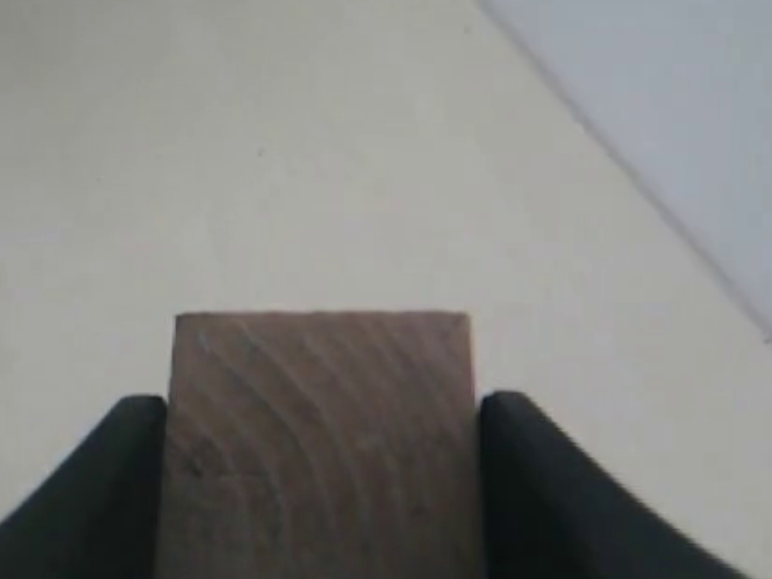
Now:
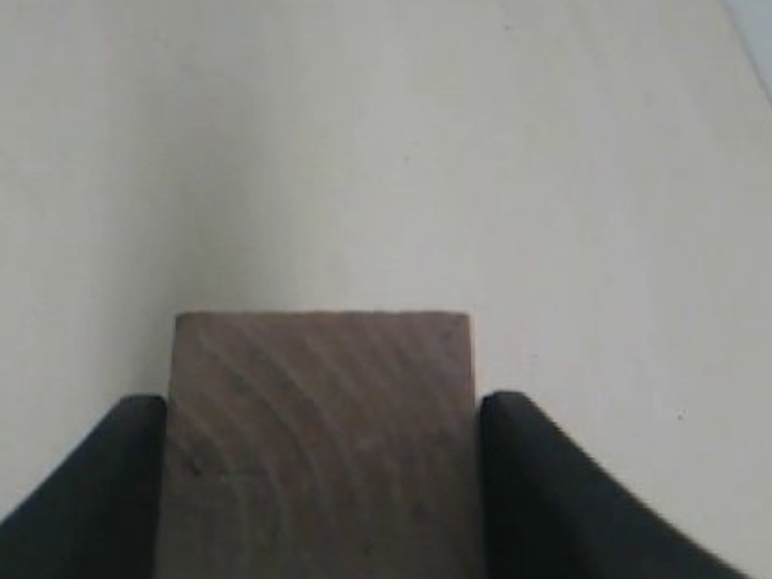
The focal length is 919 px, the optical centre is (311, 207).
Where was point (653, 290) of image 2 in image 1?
[224, 45]
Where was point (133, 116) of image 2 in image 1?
out of view
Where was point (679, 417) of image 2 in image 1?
[269, 154]
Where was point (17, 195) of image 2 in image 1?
out of view
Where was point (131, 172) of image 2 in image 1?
out of view
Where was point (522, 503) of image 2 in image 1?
on the gripper
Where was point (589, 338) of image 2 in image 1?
[161, 118]
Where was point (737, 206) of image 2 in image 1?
out of view
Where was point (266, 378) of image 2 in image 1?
moved
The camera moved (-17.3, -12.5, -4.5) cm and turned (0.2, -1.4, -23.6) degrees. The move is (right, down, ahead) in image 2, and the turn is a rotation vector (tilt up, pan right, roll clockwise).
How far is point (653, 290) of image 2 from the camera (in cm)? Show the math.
Match in image 1: (224, 45)
Lens distortion: small
Without the rotation = (224, 45) rotated by (-0.2, 1.4, 23.6) degrees = (317, 32)
Disparity in x = 317 - 653 = -336 px
Pixels from centre = 317 - 311 = 6 px
Depth = (focal length · move right - pixels from centre · move ahead) / disparity = (919 · (-17.3) - 6 · (-4.5)) / (-336) = (-15898.7 - (-27)) / (-336) = -15871.7 / (-336) = 47.2 cm
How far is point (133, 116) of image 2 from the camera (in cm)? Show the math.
Match in image 1: out of view, so can't triangulate
Depth by eye ≈ 48.8 cm
